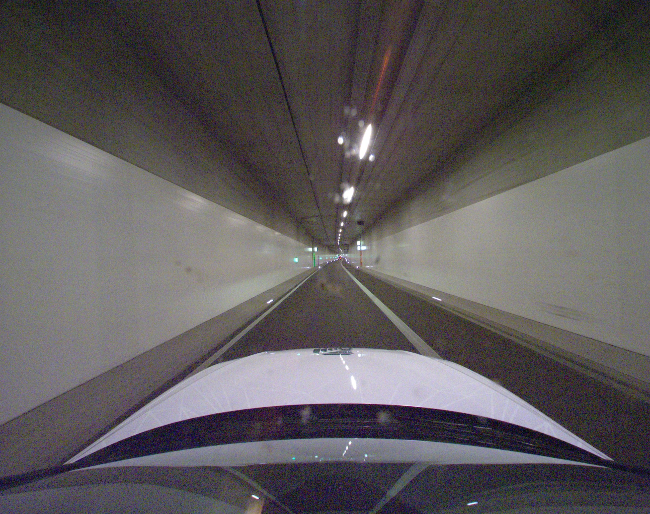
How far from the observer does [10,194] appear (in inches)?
94.1

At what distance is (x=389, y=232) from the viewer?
18282 millimetres

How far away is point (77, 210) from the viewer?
3.03 meters

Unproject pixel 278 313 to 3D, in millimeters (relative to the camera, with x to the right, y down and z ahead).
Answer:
(-1441, 1629, 6913)

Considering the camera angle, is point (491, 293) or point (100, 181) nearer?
point (100, 181)

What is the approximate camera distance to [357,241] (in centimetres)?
4288

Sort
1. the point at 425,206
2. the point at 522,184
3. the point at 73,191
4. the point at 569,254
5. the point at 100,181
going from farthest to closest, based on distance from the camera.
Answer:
the point at 425,206 → the point at 522,184 → the point at 569,254 → the point at 100,181 → the point at 73,191

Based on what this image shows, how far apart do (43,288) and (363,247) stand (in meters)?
32.5

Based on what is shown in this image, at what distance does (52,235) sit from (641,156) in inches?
299

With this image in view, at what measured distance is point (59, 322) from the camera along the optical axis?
277cm

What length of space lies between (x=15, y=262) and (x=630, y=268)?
7666mm

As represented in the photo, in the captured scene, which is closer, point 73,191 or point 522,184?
point 73,191

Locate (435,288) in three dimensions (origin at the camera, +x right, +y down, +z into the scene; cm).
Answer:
(448, 139, 1026)

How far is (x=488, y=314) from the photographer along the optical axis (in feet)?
20.5

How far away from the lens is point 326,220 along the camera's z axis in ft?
72.9

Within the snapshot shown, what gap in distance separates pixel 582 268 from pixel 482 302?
10.2 feet

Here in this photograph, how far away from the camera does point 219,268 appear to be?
675 centimetres

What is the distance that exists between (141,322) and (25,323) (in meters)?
1.52

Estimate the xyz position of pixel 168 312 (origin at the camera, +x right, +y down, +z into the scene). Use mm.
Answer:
(-3070, 1079, 4635)

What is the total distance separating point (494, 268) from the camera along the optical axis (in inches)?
260

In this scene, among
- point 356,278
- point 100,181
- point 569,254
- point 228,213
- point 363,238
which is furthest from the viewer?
point 363,238

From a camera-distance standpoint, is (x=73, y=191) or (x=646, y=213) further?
(x=646, y=213)

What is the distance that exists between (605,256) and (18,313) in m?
7.68
